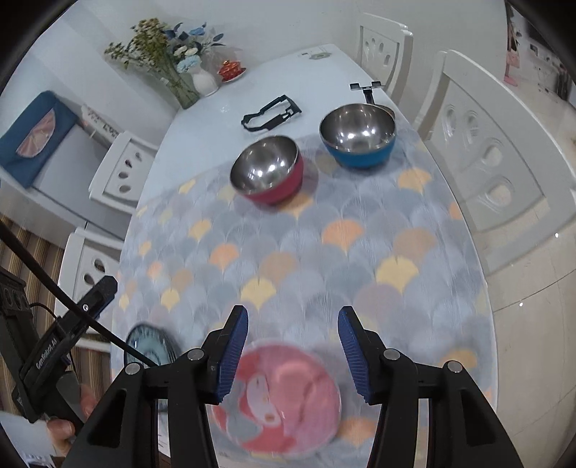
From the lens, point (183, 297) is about 35.9 cm away.
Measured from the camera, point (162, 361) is 31.3 cm away.
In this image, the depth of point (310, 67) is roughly 54.3 cm.
